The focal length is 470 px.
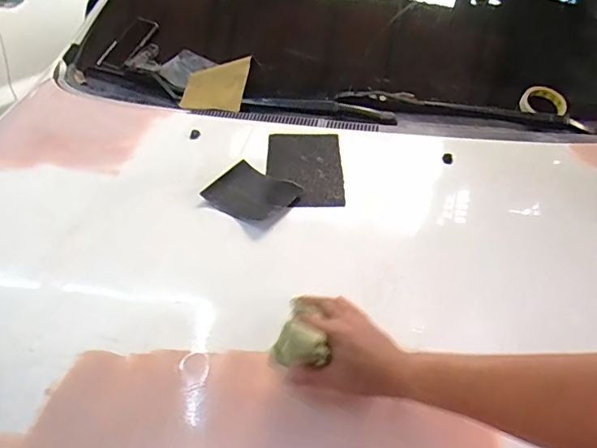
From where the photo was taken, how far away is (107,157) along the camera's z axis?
2.954ft

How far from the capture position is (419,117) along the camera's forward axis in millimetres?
1060

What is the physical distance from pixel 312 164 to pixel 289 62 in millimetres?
670

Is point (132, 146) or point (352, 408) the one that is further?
point (132, 146)

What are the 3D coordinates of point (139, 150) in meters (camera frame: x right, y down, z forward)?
(-0.304, -0.140, 0.907)

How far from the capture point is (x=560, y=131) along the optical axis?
1.02 meters

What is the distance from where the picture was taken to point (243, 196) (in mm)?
810

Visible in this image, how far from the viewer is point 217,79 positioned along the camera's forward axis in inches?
45.60

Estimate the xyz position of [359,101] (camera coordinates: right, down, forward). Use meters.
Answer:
(0.140, -0.281, 1.087)

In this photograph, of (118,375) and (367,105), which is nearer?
(118,375)

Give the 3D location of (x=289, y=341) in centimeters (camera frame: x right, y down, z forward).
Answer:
(-1.0, 13.4, 54.3)

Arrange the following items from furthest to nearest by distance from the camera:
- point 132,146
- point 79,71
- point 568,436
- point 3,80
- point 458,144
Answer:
1. point 3,80
2. point 79,71
3. point 458,144
4. point 132,146
5. point 568,436

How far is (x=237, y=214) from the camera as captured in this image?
78.6cm

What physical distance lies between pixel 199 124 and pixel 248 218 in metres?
0.33

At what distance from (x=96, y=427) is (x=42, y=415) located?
7.9cm

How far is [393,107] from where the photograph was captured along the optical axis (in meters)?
1.08

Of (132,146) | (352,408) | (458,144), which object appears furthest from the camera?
(458,144)

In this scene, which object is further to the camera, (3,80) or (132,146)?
(3,80)

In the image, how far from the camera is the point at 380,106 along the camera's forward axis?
1.08m

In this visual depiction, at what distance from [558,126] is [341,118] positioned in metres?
0.47

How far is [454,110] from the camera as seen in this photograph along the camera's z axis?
1.06m

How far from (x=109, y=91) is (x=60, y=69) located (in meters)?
0.18

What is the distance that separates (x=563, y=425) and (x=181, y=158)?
75.0 cm
